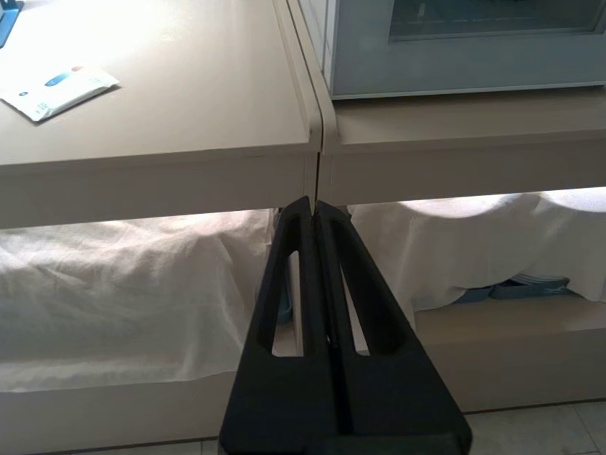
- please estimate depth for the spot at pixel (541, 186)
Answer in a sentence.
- The range from the camera to the spot at pixel (541, 186) is 0.638 m.
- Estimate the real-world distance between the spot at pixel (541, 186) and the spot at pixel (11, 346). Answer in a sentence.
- The spot at pixel (541, 186) and the spot at pixel (11, 346) sit about 0.931 m from each other.
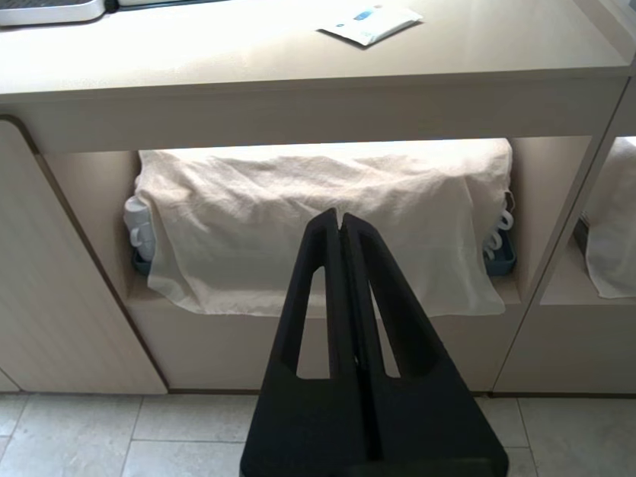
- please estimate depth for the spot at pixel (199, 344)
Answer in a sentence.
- The range from the camera to the spot at pixel (199, 344) is 1.126 m.
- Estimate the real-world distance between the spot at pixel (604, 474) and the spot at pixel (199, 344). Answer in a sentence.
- The spot at pixel (604, 474) and the spot at pixel (199, 344) sit about 0.976 m from each other.
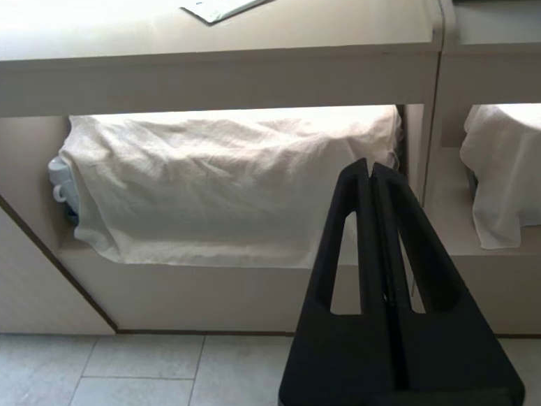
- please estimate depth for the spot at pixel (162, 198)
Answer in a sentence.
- The range from the camera to the spot at pixel (162, 198) is 1.050 m.
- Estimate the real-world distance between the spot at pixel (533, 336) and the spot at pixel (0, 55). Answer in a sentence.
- The spot at pixel (533, 336) and the spot at pixel (0, 55) sit about 1.325 m from each other.
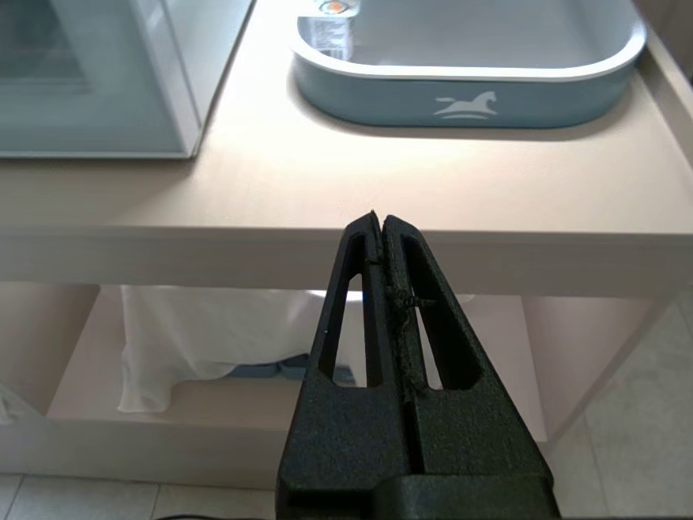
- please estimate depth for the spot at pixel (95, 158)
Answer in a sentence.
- The range from the camera to the spot at pixel (95, 158) is 0.477 m.
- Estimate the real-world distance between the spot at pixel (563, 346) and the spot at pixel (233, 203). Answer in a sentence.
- The spot at pixel (563, 346) and the spot at pixel (233, 203) sit about 0.531 m from each other.
